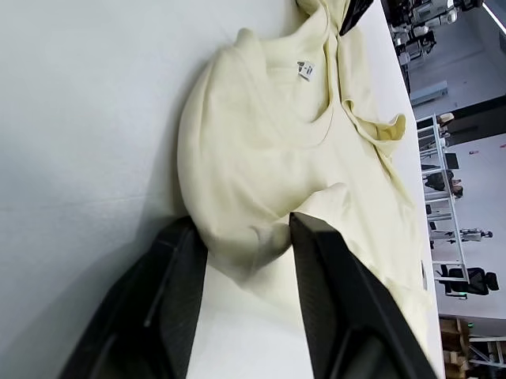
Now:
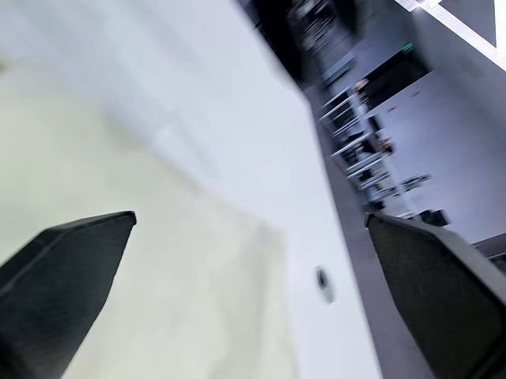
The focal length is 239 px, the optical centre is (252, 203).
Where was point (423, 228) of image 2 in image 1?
on the gripper
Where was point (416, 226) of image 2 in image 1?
on the gripper
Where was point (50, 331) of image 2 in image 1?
on the gripper
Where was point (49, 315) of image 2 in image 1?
on the gripper
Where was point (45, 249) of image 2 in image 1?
on the gripper
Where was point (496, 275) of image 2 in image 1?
on the gripper
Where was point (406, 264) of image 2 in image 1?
on the gripper
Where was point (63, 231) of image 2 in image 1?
on the gripper
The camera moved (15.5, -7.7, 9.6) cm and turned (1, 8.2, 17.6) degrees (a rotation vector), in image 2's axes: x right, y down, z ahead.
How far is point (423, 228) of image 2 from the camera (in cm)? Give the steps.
Match in image 1: it moves with the camera, so can't triangulate
Estimated depth ≈ 6.7 cm
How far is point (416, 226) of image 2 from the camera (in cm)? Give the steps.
Match in image 1: it moves with the camera, so can't triangulate
Estimated depth ≈ 7.0 cm
